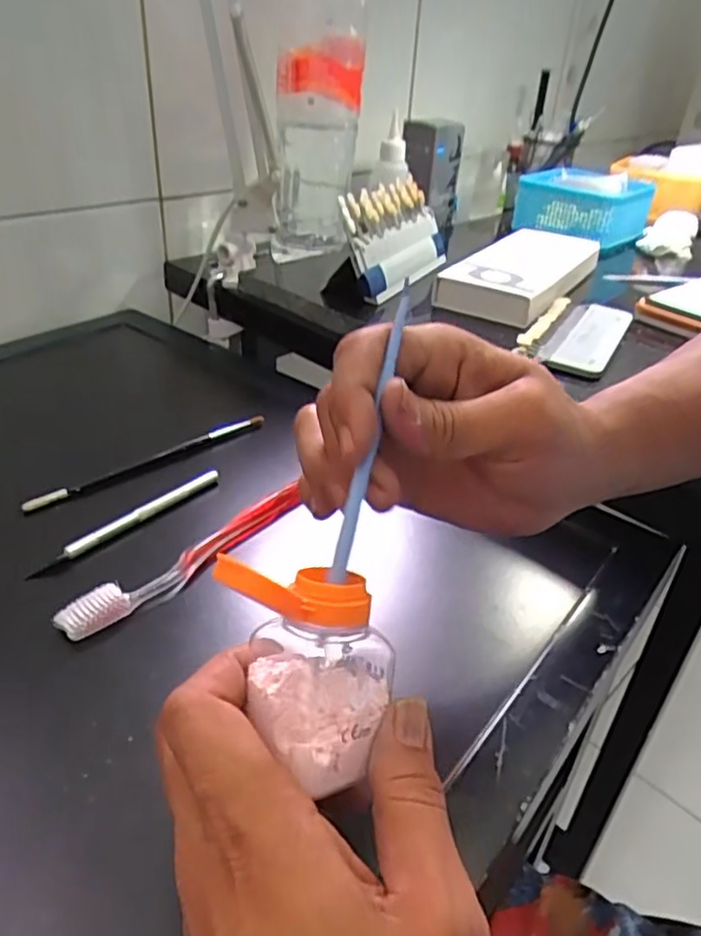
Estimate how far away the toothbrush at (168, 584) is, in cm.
39.9
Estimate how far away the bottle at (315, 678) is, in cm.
22.9
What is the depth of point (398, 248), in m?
0.610
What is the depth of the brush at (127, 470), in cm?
47.9
